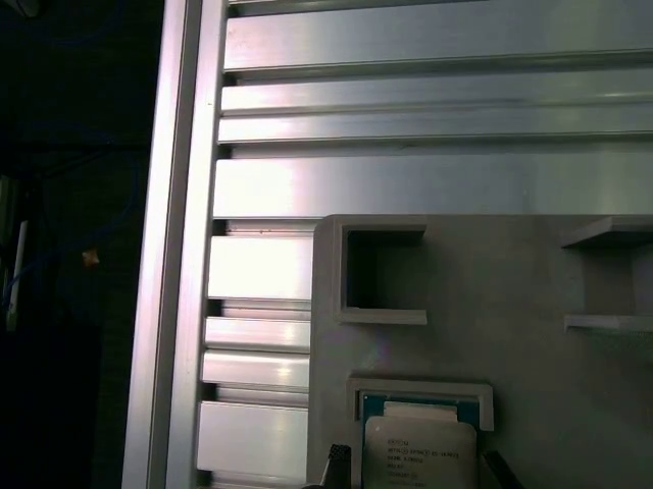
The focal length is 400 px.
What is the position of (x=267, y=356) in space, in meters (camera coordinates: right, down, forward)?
(-0.027, 0.050, 0.188)

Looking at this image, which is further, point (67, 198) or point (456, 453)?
point (67, 198)

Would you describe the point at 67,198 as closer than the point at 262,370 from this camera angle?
No

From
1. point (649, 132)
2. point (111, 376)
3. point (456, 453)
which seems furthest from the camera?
point (111, 376)

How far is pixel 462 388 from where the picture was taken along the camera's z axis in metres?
0.161

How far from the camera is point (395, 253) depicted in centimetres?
18.1

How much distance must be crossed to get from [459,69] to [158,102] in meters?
0.152

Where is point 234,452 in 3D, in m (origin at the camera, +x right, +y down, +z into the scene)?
(-0.042, 0.094, 0.185)

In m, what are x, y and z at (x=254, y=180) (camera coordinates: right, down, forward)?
(-0.035, -0.033, 0.197)

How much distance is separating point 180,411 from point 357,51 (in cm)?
19.4

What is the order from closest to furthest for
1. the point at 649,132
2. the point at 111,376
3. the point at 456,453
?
the point at 456,453 < the point at 649,132 < the point at 111,376

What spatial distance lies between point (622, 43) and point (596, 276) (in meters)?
0.110

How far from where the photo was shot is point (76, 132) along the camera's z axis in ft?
3.703

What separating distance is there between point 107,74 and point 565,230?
1301 mm

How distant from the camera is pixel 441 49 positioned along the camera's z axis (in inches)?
7.63

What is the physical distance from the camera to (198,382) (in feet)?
0.624

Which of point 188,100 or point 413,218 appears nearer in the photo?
point 413,218

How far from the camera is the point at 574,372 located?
0.166 metres

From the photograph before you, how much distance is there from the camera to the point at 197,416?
0.189 metres

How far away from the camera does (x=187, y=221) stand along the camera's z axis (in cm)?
19.8

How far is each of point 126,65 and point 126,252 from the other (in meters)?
0.532

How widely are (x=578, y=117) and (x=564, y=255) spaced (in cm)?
6.6

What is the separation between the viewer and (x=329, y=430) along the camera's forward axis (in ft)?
0.577
